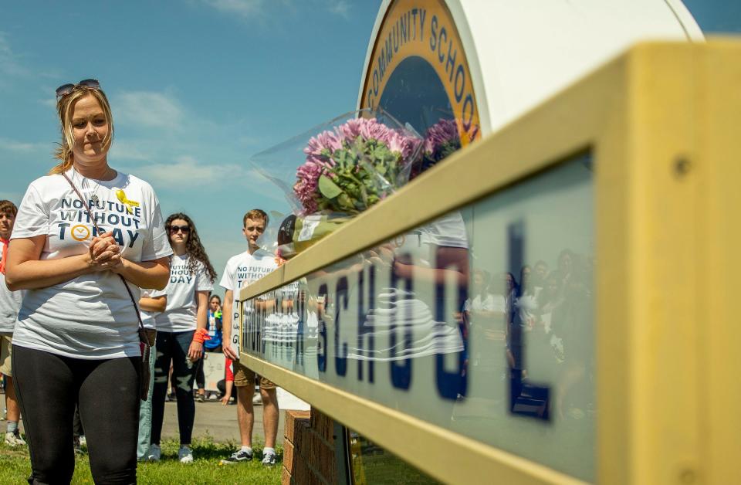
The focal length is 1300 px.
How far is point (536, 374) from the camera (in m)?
2.415
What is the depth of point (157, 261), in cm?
487.2
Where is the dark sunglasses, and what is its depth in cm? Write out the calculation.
Location: (76, 86)
Edge pixels: (56, 92), (99, 83)
Size in the image = √((99 - 56)² + (92 - 83)²) = 44 px
Physical size ≈ 16.2 cm
Distance from the camera = focal length · physical size / size in the image = 1300 · 16.2 / 44 = 478.6 cm
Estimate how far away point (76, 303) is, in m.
4.545
